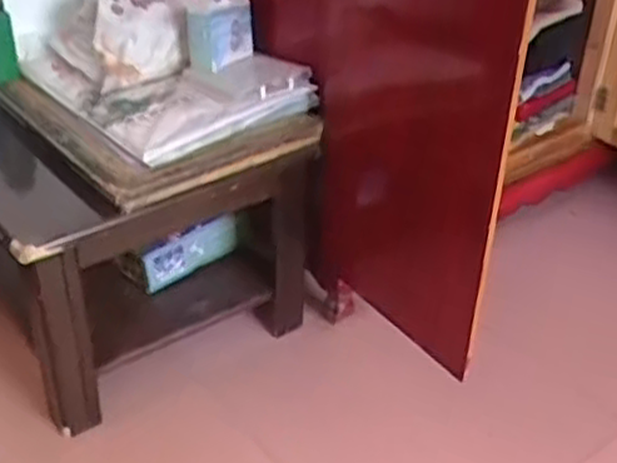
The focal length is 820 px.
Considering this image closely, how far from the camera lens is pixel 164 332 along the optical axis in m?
1.694

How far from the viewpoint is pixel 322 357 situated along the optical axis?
188.2 cm

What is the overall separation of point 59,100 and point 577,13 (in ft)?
3.830

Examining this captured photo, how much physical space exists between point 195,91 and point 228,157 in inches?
6.48

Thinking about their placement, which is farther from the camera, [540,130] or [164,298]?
[540,130]

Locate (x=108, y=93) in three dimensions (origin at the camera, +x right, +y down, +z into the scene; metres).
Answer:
(-0.377, -0.260, 1.542)

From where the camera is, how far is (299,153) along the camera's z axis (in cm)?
142.9

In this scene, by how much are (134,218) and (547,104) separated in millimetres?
1177

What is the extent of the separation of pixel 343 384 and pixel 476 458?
398 mm

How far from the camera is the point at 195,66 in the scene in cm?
151.5

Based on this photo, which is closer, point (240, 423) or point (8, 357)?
point (8, 357)

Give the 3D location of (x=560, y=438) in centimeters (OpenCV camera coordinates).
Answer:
(60.2, 49.6, 199.4)

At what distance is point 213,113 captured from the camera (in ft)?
4.599

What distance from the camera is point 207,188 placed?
1370 mm

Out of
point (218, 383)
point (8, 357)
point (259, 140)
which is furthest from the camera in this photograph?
point (218, 383)

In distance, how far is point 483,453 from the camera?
203.1 centimetres

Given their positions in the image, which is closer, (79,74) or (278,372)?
(79,74)

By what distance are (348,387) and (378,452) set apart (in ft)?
0.680

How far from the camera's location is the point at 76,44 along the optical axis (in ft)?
5.217

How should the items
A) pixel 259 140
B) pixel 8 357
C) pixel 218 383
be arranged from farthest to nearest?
pixel 218 383 → pixel 8 357 → pixel 259 140

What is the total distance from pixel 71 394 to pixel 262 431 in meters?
0.634

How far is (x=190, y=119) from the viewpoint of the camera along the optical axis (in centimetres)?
144.2

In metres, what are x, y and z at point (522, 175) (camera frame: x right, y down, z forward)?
(0.519, -0.135, 2.016)
